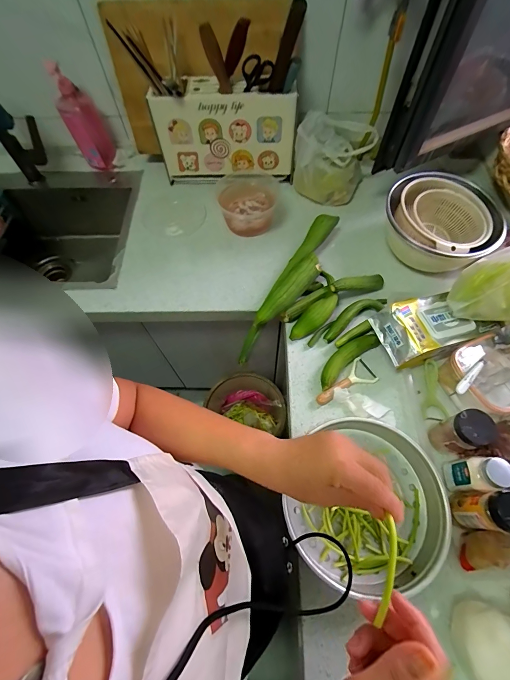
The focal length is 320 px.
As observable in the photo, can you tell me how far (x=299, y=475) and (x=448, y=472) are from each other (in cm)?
43.1

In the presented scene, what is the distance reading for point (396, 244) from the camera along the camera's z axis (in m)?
0.793

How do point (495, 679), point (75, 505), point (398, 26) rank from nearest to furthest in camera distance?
point (75, 505), point (495, 679), point (398, 26)

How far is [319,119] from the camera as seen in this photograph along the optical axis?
789mm

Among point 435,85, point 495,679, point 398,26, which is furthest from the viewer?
point 398,26

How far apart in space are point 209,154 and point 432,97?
517 mm

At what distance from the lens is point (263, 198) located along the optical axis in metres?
0.831

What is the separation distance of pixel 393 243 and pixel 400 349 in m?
0.336

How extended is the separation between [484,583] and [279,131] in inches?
39.27

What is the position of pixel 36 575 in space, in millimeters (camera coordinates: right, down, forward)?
(-114, 123, 165)

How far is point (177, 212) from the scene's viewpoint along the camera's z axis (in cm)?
87.2

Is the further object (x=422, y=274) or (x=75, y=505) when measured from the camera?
(x=422, y=274)

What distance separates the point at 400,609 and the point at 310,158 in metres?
0.867

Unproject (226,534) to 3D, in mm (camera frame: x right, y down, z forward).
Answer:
(-31, 213, 347)

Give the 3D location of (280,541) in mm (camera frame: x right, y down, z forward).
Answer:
(36, 290, 457)

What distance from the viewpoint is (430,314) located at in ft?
2.027

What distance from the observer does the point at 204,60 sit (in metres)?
0.831

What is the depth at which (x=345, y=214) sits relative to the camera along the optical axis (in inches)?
34.79

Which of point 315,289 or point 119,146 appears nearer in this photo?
point 315,289

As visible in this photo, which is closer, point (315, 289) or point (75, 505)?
point (75, 505)

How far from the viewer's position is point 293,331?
688 mm

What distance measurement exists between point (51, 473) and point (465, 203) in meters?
0.938

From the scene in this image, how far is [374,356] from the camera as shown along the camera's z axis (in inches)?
27.07
